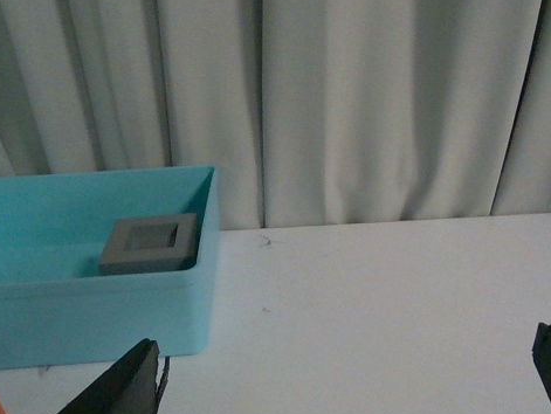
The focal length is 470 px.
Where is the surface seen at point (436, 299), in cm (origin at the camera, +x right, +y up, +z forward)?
(17.5, -10.1, 49.5)

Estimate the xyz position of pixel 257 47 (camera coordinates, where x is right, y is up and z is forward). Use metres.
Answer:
(-0.019, 0.179, 0.536)

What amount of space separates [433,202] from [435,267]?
0.119 m

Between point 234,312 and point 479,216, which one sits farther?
point 479,216

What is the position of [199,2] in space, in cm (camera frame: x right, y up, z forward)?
(-7.9, 21.1, 49.9)

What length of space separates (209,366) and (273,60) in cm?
32.8

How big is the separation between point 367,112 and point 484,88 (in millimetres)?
140

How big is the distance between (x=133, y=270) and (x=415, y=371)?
27.7 centimetres

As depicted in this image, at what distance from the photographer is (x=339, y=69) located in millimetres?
532

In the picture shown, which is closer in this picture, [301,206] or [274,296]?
[274,296]

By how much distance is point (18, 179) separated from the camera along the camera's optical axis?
0.585 metres

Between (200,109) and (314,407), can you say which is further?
(200,109)

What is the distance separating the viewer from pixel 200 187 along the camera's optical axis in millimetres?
598

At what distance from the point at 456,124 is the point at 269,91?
234 millimetres

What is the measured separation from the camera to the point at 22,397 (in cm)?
40.4

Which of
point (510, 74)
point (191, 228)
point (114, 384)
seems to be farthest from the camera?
point (510, 74)

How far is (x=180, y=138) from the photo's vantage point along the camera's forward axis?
1.879 feet

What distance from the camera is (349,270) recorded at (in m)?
0.550

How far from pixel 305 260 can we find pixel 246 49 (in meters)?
0.254

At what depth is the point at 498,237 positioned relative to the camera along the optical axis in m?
0.597

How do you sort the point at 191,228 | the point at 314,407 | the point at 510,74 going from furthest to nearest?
the point at 510,74 → the point at 191,228 → the point at 314,407

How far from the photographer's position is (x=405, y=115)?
1.898 feet

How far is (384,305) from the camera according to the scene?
1.606 feet
